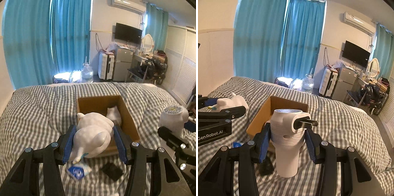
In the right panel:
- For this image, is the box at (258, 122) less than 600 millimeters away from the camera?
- Yep
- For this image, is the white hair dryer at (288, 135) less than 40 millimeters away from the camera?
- Nope
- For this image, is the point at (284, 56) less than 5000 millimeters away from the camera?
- Yep
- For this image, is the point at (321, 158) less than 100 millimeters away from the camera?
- Yep
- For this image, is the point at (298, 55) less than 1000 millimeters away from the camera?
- Nope
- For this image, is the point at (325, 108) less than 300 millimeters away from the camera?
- Nope
